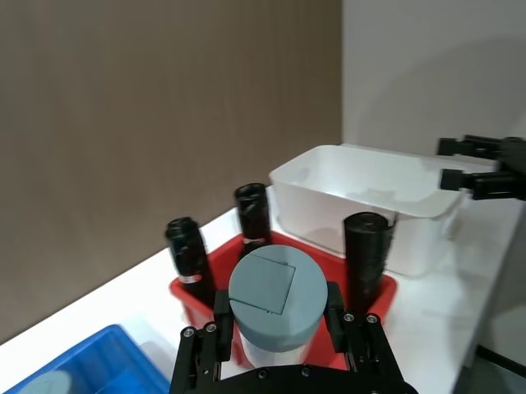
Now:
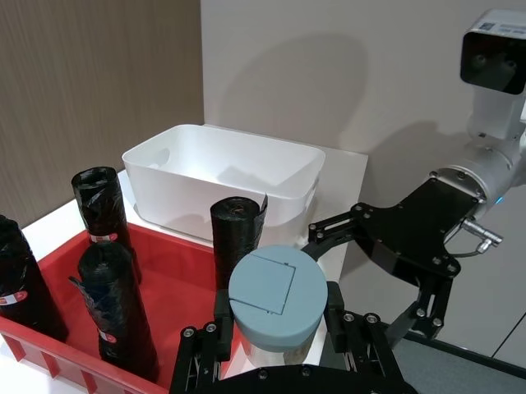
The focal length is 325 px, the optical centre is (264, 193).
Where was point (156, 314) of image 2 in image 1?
hidden
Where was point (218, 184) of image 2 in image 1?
[350, 200]
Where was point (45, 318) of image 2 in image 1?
[211, 298]
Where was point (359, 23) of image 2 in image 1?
[524, 22]
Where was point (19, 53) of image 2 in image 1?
[202, 97]
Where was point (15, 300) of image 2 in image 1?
[193, 280]
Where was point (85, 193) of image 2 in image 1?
[243, 203]
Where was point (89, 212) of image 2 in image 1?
[245, 219]
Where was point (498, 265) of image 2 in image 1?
out of view
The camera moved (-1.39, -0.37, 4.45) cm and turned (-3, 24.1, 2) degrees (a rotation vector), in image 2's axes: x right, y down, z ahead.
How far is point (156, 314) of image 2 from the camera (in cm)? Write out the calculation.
Match in image 1: hidden, so can't triangulate
Estimated depth ~ 39.0 cm
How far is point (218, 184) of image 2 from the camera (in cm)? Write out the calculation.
Match in image 1: (350, 200)
Lens distortion: small
With the camera's turn undone = (350, 200) rotated by (3, -24.1, -2) degrees = (211, 182)
Disparity in x = 211 - 218 = -7 px, too small to triangulate
Estimated depth ~ 44.8 cm
